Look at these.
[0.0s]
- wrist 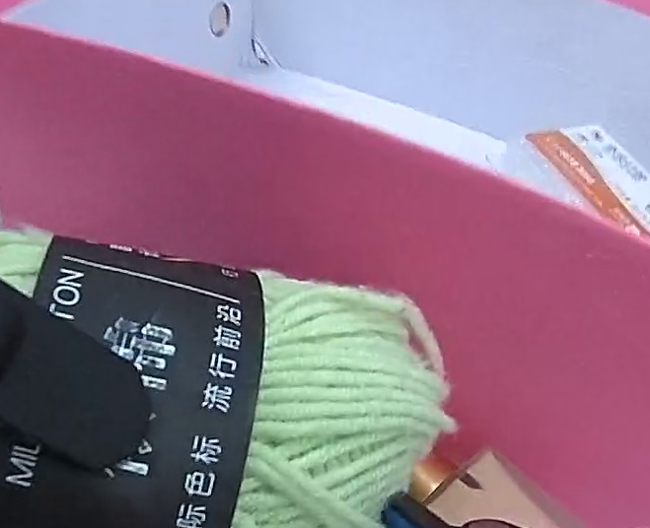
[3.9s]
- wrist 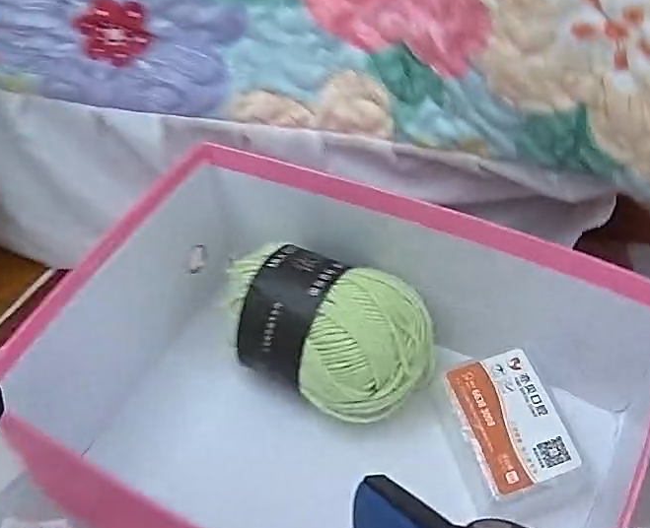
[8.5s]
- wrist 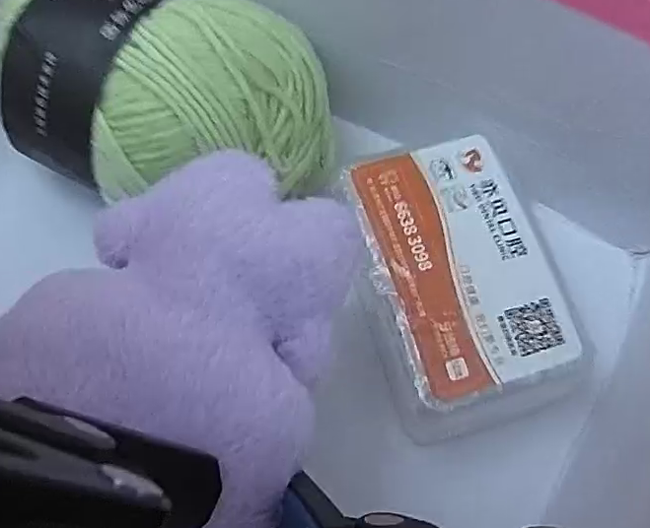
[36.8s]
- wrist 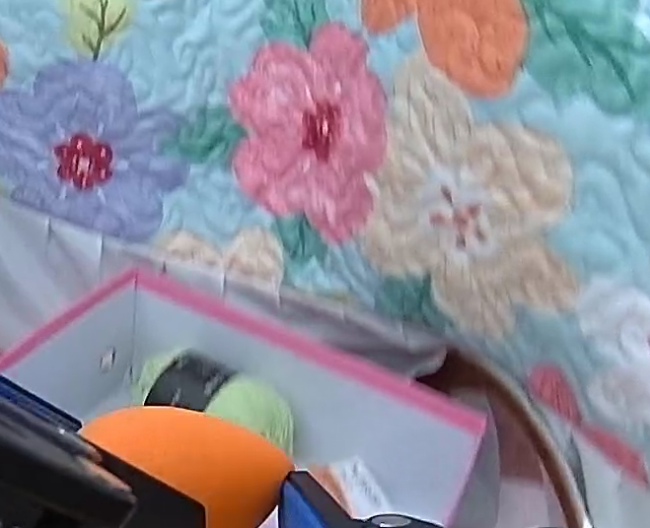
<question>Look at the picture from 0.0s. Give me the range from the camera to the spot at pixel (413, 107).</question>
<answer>Approx. 0.398 metres.</answer>
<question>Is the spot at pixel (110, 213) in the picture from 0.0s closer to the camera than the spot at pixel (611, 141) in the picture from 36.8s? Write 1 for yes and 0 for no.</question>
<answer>1</answer>
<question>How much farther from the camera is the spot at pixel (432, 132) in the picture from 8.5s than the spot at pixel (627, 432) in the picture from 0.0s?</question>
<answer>0.068 metres.</answer>
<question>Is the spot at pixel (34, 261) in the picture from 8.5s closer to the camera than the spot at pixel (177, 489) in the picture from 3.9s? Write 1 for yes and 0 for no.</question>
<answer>1</answer>
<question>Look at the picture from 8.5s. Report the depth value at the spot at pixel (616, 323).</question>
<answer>Approx. 0.237 metres.</answer>
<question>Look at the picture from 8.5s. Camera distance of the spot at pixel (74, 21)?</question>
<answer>Approx. 0.212 metres.</answer>
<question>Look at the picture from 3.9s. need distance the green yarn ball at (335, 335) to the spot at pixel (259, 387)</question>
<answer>Approx. 0.081 metres.</answer>
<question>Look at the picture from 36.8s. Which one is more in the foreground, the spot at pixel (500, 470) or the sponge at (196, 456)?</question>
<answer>The sponge at (196, 456).</answer>
